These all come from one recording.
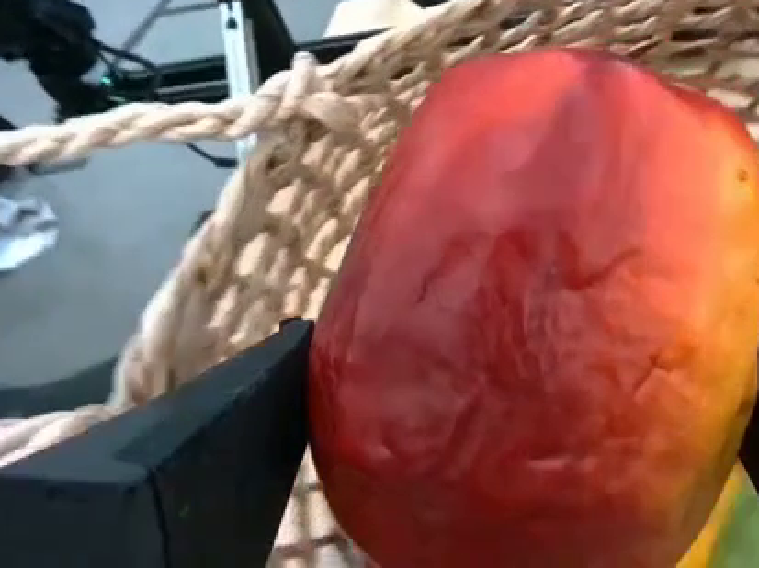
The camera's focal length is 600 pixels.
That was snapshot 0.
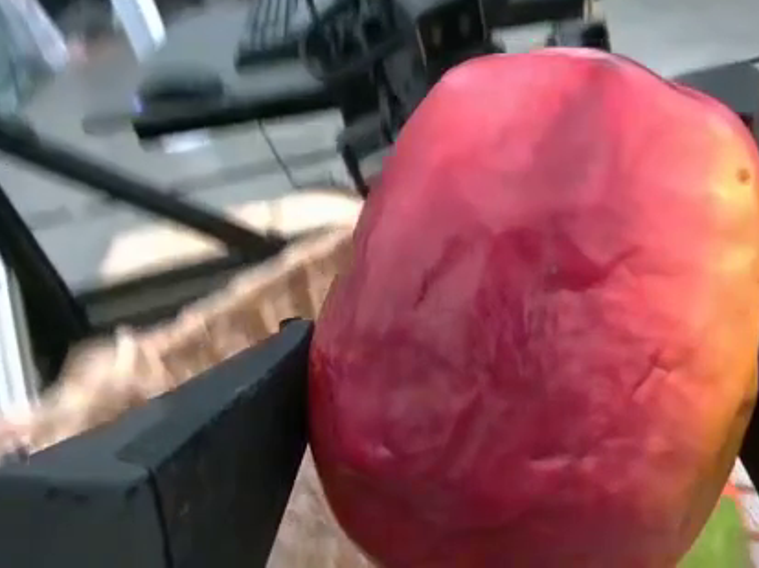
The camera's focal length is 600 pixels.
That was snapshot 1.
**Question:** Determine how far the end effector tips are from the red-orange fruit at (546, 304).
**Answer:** 3.4 cm, roughly.

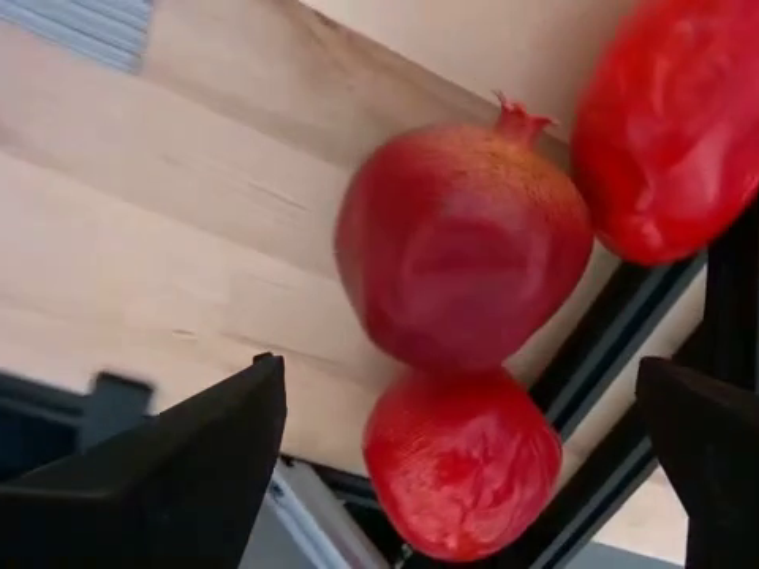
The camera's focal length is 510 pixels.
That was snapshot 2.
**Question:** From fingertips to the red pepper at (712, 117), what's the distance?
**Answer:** The red pepper at (712, 117) is 10.5 cm away.

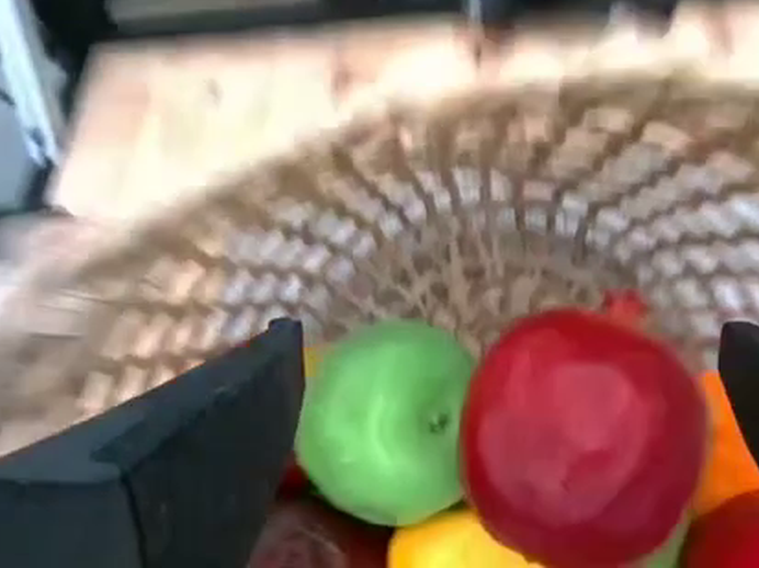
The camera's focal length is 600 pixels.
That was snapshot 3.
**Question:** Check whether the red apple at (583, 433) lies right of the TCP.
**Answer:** Yes

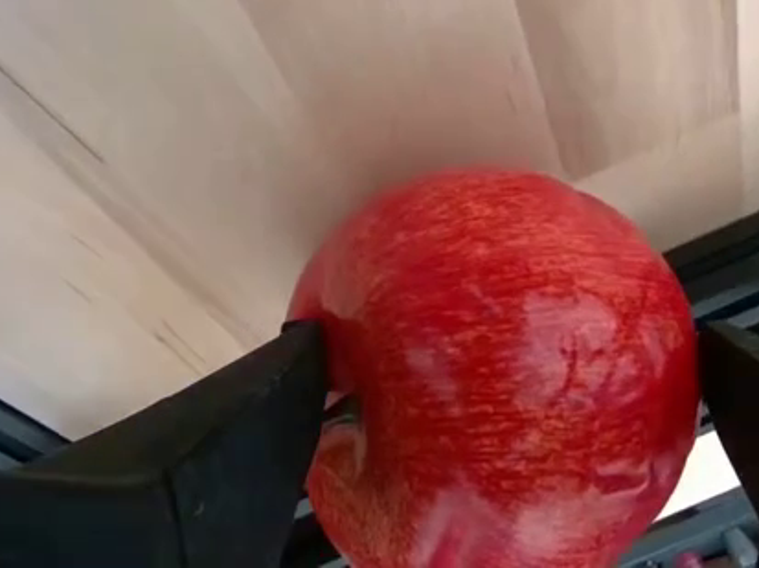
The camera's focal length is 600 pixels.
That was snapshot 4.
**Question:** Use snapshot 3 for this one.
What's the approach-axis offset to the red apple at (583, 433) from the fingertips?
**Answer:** Something like 4.4 cm.

